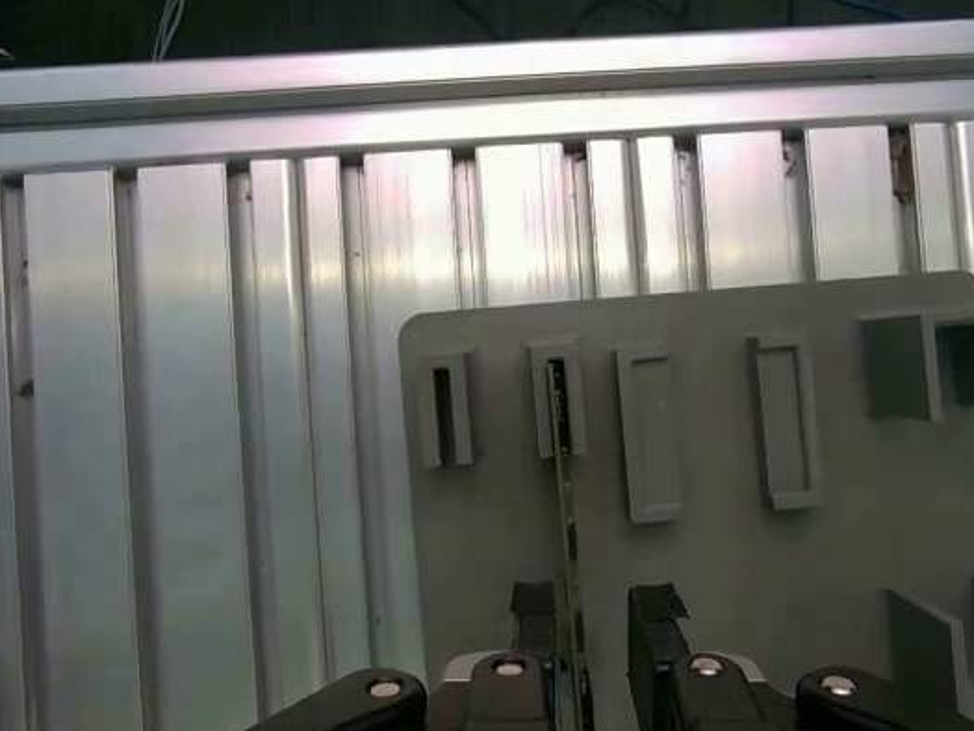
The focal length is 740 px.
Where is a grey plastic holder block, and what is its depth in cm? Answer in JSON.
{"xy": [785, 451], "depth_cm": 24.5}
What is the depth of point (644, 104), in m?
0.265
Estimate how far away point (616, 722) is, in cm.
24.9
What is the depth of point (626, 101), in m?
0.265
